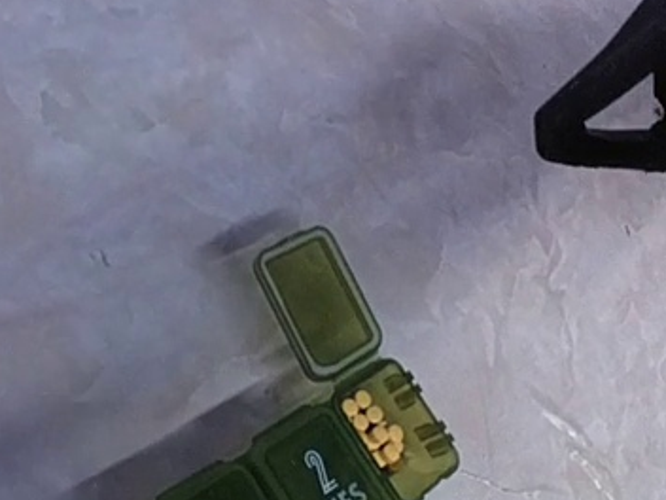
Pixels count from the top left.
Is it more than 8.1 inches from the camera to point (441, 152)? Yes.
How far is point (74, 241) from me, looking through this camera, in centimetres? Point (74, 241) sits about 18.7 centimetres away.
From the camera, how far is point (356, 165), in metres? It's about 0.254 metres away.
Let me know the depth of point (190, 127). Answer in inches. 8.9 inches, roughly.
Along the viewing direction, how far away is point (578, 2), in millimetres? Roughly 431 millimetres.
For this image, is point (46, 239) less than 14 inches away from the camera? Yes.
